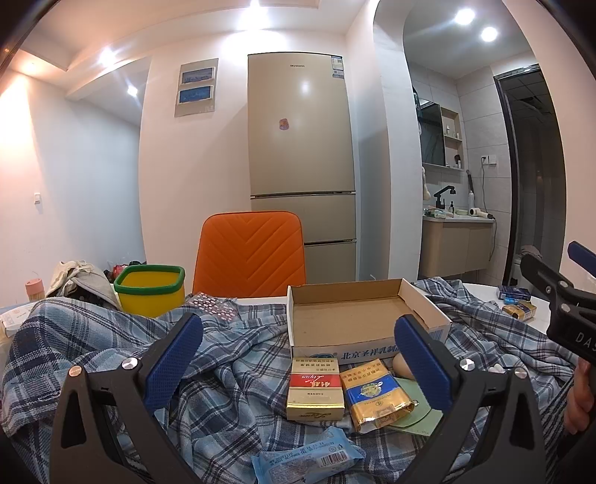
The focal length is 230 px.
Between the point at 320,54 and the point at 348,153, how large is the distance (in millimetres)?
610

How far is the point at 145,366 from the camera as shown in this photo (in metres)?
0.060

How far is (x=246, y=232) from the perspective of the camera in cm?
69.9

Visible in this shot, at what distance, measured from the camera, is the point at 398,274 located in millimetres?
1311

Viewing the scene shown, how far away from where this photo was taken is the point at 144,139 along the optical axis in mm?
1316

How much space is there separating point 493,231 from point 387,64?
59.10 inches

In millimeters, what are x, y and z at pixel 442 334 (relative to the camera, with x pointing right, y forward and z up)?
(214, 269, -126)

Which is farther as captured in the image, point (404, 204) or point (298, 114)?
point (404, 204)

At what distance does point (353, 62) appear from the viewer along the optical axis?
131.6 centimetres

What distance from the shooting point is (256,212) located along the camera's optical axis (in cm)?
70.9

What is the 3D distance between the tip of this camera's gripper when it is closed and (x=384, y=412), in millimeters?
141

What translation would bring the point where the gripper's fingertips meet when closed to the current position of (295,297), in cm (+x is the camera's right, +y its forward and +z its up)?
(-0.1, 30.6, -6.0)

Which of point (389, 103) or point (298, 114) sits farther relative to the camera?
point (389, 103)

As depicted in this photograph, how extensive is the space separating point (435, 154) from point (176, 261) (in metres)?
2.266

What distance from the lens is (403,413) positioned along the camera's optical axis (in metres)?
0.156

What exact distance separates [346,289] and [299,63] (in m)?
1.156

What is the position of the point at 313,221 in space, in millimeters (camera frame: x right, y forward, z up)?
(80, 1100, 132)

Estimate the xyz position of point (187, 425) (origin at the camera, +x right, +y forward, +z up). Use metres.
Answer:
(-0.102, 0.148, -0.166)

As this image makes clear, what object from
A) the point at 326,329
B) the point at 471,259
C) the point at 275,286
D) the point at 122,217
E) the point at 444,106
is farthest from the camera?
the point at 122,217

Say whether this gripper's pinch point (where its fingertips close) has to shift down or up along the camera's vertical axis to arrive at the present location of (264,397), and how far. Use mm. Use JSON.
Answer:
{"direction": "down", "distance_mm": 122}

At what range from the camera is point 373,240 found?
57.88 inches

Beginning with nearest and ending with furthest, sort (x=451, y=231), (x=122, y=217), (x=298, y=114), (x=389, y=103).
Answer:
(x=298, y=114) < (x=389, y=103) < (x=451, y=231) < (x=122, y=217)

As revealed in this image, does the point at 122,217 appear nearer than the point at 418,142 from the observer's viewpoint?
No

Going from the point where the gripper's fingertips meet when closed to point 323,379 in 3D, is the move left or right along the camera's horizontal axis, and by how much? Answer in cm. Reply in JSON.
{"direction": "right", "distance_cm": 2.9}

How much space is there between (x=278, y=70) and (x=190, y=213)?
1.109 m

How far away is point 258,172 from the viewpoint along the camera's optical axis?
3.349 ft

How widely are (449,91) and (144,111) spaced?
2.777 m
